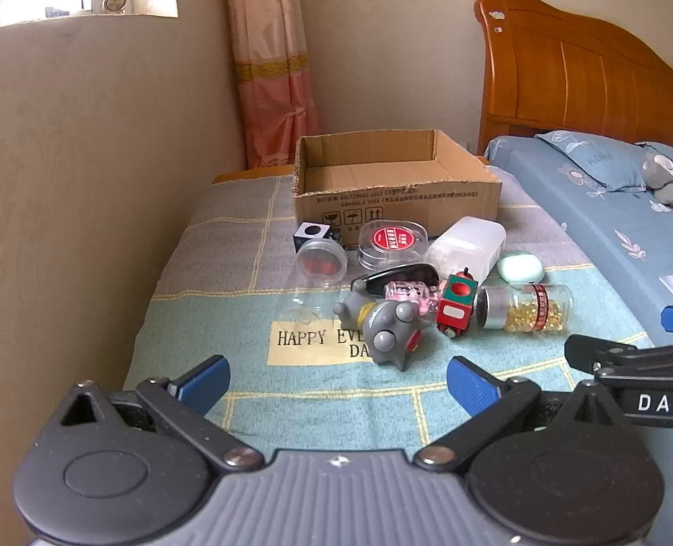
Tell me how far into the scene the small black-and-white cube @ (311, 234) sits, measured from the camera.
363 millimeters.
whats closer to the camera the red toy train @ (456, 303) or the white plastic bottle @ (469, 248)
The red toy train.
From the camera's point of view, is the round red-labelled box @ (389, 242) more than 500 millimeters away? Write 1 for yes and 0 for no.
0
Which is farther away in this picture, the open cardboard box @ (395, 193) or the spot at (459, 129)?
The spot at (459, 129).
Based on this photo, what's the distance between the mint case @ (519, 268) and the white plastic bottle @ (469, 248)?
69 millimeters.
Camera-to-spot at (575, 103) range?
1007 millimeters.
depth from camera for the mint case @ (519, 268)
328 millimeters.
